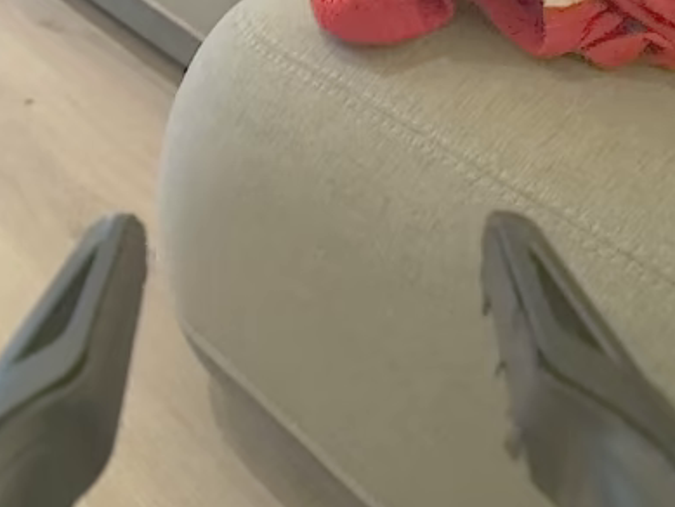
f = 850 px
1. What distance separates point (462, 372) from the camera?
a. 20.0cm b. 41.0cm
b
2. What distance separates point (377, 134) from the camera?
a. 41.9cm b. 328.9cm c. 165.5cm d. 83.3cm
a
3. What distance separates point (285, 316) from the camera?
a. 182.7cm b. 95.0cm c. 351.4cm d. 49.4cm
d
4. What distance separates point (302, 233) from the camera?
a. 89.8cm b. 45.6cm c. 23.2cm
b
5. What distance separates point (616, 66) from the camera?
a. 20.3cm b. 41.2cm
b
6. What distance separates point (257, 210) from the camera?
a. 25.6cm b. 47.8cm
b
